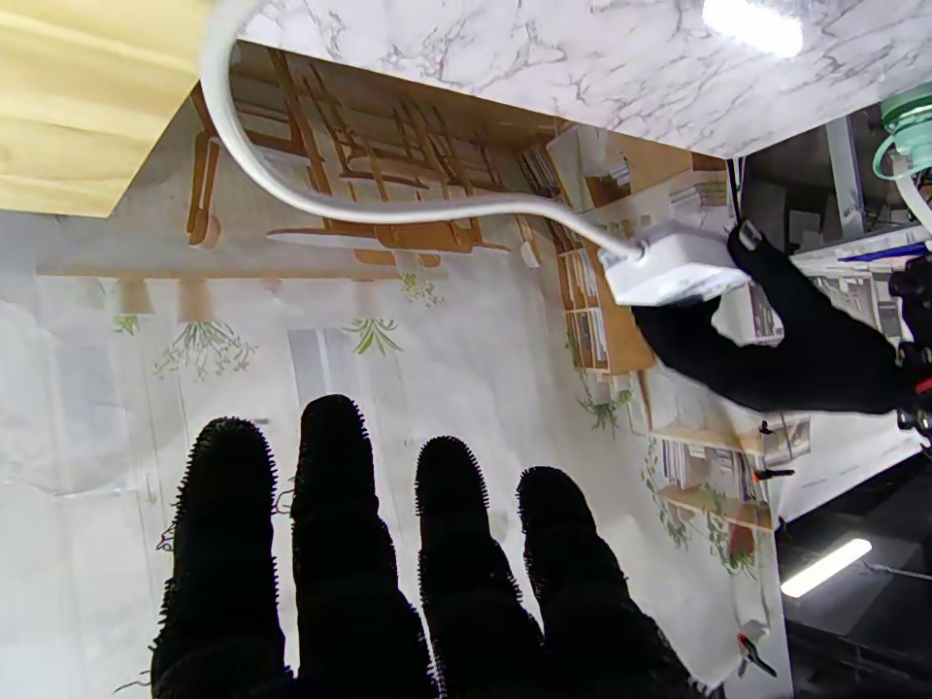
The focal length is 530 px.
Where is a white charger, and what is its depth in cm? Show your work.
Position in the image: (683, 270)
Edges: (610, 288), (726, 245)
Size in the image = sqrt((726 - 610)^2 + (288 - 245)^2) = 124 px
Actual size ≈ 7.1 cm
Distance from the camera = focal length * actual size / size in the image = 530 * 7.1 / 124 = 30.3 cm
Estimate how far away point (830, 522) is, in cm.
516.7
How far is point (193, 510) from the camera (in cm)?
10.0
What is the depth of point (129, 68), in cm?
18.1
